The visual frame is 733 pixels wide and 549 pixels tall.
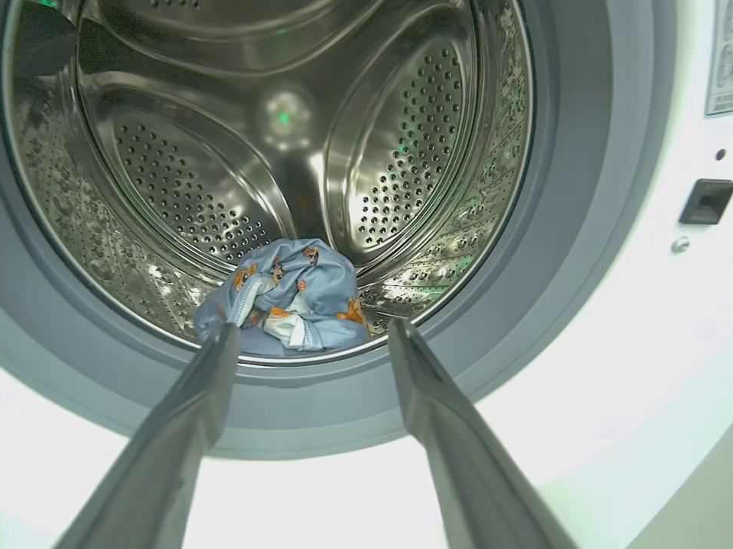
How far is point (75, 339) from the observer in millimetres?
172

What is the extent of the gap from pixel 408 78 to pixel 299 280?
0.276m

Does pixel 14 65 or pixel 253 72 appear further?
pixel 253 72

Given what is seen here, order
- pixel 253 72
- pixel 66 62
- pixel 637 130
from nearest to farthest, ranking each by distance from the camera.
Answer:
pixel 637 130 → pixel 66 62 → pixel 253 72

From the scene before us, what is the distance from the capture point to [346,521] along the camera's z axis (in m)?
0.249

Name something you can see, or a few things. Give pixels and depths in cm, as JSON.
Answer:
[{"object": "drum", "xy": [265, 152], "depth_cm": 43.8}]

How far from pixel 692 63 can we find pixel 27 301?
0.970ft

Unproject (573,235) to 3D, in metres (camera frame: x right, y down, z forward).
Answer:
(0.092, -0.017, 0.174)

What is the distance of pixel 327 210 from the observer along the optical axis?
47.5 cm

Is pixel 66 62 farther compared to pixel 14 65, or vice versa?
pixel 66 62

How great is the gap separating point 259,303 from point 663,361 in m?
0.292

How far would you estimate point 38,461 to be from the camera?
18.0 cm

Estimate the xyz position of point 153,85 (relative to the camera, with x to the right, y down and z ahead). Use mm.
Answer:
(-230, -206, 368)

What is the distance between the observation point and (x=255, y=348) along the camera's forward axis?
0.303m

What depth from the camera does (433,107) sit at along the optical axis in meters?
0.454

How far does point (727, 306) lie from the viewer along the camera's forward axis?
19.5 cm

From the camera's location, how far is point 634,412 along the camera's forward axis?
8.75 inches

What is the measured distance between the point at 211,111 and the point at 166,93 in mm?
50
